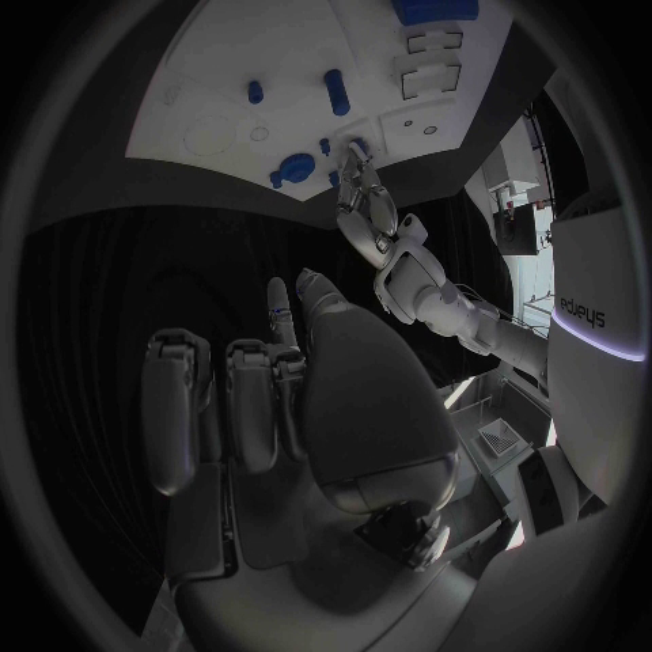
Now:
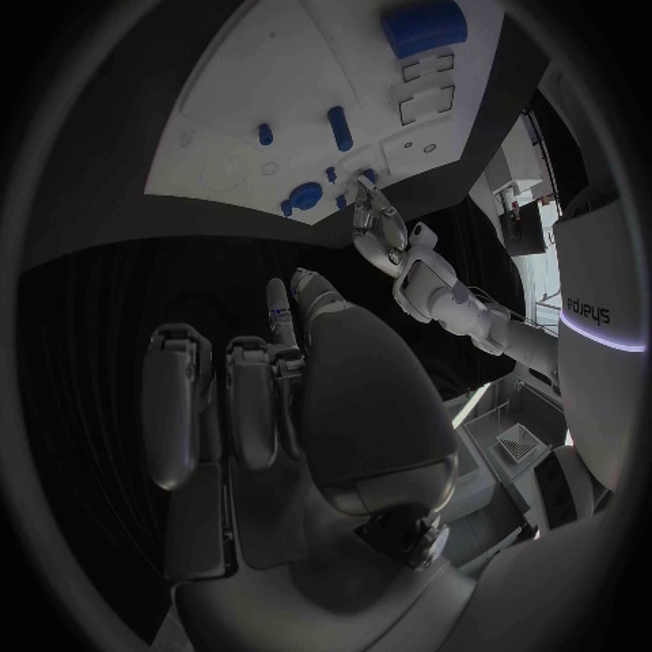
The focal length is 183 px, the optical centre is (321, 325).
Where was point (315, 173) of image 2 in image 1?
[308, 143]
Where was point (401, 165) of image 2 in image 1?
[399, 145]
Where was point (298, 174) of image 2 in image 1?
[289, 142]
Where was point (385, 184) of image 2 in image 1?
[380, 164]
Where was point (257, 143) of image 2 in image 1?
[246, 102]
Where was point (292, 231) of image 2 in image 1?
[282, 206]
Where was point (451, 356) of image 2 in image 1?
[437, 347]
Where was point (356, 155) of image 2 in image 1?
[352, 128]
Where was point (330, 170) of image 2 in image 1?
[324, 141]
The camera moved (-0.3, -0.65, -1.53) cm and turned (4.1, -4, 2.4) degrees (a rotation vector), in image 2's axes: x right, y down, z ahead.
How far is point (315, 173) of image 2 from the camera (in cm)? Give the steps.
In image 1: (308, 143)
Lens distortion: too large to triangulate
Estimated depth ≈ 25.3 cm
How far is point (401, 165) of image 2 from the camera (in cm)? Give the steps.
In image 1: (399, 145)
Lens distortion: too large to triangulate
Estimated depth ≈ 26.6 cm
